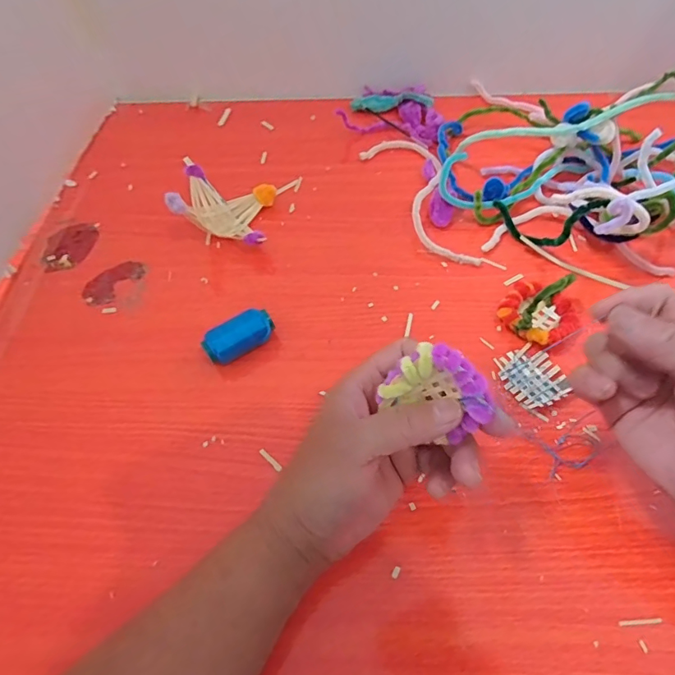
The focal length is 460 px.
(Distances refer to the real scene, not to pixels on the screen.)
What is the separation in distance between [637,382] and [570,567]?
0.124 meters

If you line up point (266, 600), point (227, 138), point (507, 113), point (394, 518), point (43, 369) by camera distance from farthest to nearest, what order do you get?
1. point (227, 138)
2. point (507, 113)
3. point (43, 369)
4. point (394, 518)
5. point (266, 600)

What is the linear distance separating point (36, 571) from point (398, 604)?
228mm

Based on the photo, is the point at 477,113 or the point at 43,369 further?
the point at 477,113

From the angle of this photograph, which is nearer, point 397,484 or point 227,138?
point 397,484

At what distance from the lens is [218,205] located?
0.467m

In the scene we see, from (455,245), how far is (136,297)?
0.285 meters

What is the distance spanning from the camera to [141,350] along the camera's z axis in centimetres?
39.2

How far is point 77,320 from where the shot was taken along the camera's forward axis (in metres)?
0.414

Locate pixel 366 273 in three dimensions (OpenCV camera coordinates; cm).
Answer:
(2.9, -5.6, 41.5)

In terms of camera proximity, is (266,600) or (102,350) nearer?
(266,600)

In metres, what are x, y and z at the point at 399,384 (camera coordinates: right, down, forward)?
(0.032, 0.024, 0.227)

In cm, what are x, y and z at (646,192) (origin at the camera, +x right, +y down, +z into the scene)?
(24.2, -11.3, 34.2)

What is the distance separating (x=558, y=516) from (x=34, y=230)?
52.0 cm

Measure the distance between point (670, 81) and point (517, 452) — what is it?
374mm

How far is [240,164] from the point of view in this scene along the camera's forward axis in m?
0.519

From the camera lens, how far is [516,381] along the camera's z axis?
0.334 metres

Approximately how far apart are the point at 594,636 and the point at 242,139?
1.813 ft

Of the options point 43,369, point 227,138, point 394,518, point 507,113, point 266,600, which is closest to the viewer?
point 266,600

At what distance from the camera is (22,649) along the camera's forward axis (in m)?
0.278

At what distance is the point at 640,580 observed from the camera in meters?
0.255

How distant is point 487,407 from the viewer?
215 millimetres

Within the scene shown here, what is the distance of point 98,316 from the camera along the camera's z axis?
1.360ft
